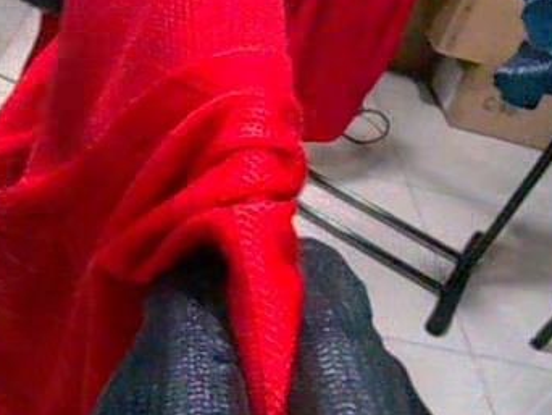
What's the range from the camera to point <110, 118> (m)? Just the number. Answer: 0.104
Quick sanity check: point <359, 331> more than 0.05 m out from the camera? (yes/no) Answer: yes
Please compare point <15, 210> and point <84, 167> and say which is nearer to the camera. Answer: point <84, 167>
